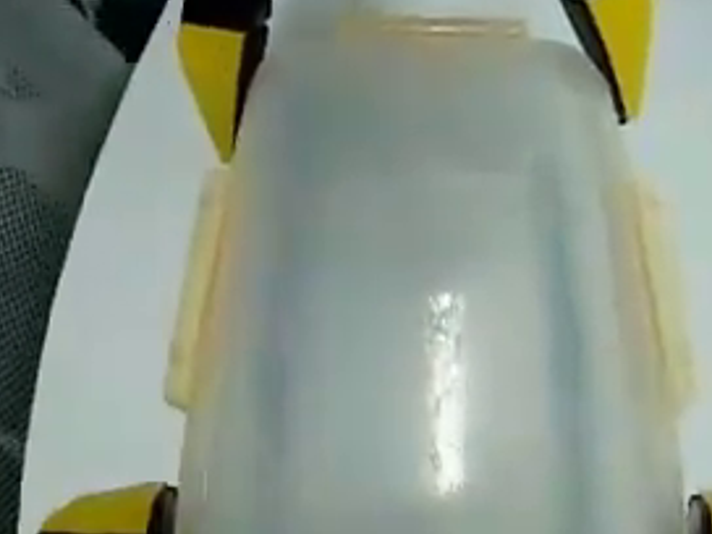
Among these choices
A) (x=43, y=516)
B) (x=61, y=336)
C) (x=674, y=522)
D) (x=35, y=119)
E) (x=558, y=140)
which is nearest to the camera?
(x=674, y=522)

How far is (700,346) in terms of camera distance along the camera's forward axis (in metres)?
0.180

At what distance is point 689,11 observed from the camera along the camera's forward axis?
0.265 metres

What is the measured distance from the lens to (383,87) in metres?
0.144

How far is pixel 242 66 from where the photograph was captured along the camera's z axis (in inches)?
6.03

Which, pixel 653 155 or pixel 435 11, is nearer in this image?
pixel 653 155

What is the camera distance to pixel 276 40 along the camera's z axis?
0.889 feet

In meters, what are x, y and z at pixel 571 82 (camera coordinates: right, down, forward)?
(0.061, -0.053, 0.143)

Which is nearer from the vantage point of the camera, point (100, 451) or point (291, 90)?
point (291, 90)

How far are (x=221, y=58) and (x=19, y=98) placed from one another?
0.156 m

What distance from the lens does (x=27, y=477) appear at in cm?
18.0

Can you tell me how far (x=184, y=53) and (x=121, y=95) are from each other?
0.536 ft

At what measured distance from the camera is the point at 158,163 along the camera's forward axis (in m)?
0.240

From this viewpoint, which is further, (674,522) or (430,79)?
(430,79)

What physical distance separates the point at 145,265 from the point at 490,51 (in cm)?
15.6

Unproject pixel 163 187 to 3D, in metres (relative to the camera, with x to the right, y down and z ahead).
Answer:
(-0.086, -0.034, 0.234)

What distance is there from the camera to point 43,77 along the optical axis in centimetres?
24.5

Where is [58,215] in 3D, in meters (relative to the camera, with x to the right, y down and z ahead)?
(-0.151, -0.023, 0.250)

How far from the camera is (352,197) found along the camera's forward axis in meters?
0.128

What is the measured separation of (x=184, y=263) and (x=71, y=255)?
58 millimetres

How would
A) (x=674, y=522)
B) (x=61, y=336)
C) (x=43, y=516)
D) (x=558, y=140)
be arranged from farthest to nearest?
(x=61, y=336)
(x=43, y=516)
(x=558, y=140)
(x=674, y=522)

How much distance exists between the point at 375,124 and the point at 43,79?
0.694 feet

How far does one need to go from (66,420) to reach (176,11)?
0.234 meters
